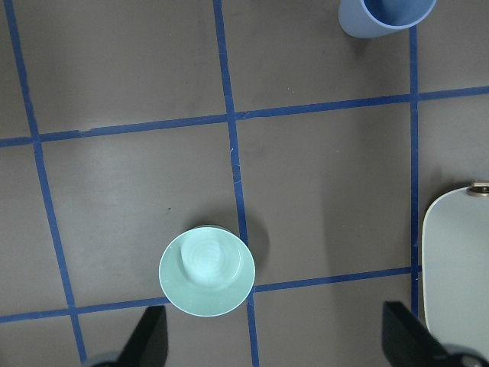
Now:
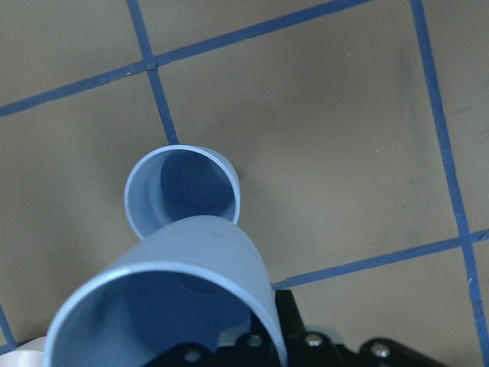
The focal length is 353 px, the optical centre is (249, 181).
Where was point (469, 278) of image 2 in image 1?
[231, 148]
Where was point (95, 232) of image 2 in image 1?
out of view
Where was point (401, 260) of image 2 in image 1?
[182, 126]
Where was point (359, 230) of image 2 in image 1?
[152, 97]
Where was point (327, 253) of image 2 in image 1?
[126, 112]
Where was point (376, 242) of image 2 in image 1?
[164, 108]
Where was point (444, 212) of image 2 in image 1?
[216, 92]
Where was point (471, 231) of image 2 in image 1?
[235, 110]
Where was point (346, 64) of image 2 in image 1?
out of view
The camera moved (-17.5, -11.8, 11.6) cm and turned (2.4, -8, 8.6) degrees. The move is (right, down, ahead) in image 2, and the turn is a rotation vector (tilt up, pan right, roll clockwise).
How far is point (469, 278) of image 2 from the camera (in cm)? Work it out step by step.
Match in image 1: (231, 148)
Lens distortion: small
Corrected for the turn = (231, 148) rotated by (-2.4, 8, -8.6) degrees = (277, 162)
Parallax in x = 277 - 469 = -192 px
Pixels from centre = 277 - 249 = 28 px
Depth = (focal length * move right - pixels from centre * move ahead) / parallax = (353 * (-17.5) - 28 * 11.6) / (-192) = (-6177.5 - 324.8) / (-192) = -6502.3 / (-192) = 33.9 cm
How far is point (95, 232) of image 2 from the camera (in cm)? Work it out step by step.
Match in image 1: out of view, so can't triangulate
Depth by eye: about 35.5 cm
